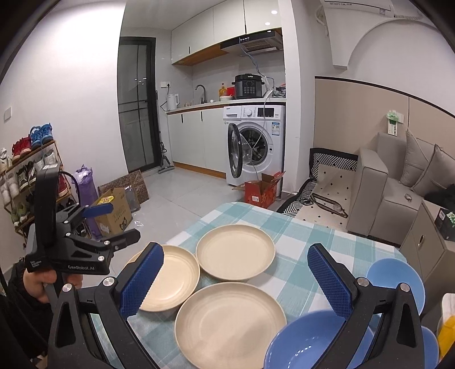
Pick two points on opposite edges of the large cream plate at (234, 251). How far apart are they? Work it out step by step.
Real span ≈ 19.8 cm
Edge pixels: (195, 252), (275, 252)
Span in pixels = 275 - 195 = 80 px
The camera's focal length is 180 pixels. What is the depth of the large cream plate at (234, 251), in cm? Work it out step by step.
Depth = focal length * real span / span in pixels = 180 * 19.8 / 80 = 44.5 cm
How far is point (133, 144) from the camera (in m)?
2.052
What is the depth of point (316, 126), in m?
1.606
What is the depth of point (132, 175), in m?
1.511
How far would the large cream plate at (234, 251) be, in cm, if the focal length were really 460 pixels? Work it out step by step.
Depth = focal length * real span / span in pixels = 460 * 19.8 / 80 = 113.8 cm
